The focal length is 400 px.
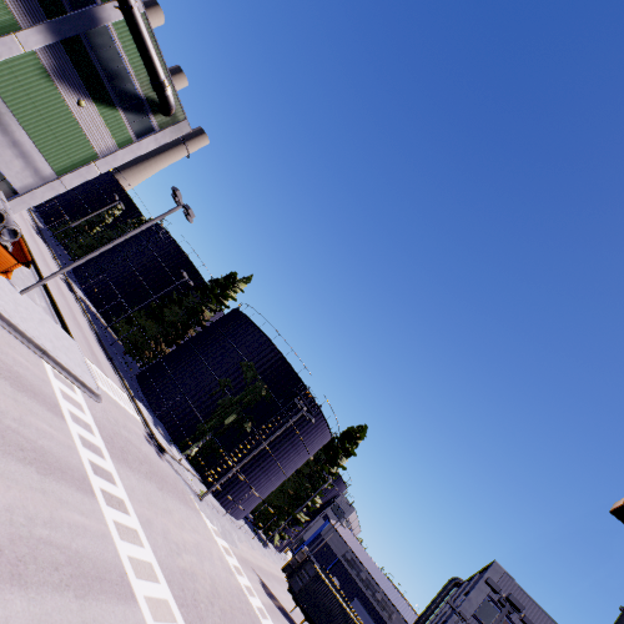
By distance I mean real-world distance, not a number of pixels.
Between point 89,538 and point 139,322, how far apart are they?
3368cm

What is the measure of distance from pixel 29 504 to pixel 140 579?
5.05m

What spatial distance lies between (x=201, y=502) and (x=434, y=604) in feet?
126

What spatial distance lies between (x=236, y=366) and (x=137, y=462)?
657 inches

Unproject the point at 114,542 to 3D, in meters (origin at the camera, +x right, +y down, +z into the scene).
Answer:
(-6.43, 7.42, 13.49)

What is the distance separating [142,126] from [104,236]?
34.8 m

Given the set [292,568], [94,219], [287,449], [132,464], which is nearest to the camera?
[132,464]

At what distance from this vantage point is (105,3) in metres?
23.1

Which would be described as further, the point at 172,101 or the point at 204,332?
the point at 204,332

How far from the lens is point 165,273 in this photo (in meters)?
49.8

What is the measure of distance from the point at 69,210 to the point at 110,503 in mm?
58411

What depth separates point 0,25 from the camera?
2115 centimetres

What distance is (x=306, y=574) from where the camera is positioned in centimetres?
3217

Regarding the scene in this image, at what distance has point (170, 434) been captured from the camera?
35.5 m

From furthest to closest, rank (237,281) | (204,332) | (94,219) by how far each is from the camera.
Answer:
(94,219)
(237,281)
(204,332)

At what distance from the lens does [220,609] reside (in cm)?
1876

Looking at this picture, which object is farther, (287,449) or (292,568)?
(287,449)

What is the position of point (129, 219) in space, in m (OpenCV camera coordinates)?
(-28.91, -14.90, 62.79)

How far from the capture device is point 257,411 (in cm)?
3740

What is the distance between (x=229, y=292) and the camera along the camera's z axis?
46869mm

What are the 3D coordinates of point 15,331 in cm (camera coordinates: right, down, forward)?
(-1286, 77, 1757)

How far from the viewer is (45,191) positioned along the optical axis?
2698 centimetres

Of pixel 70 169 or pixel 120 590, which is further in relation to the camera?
pixel 70 169
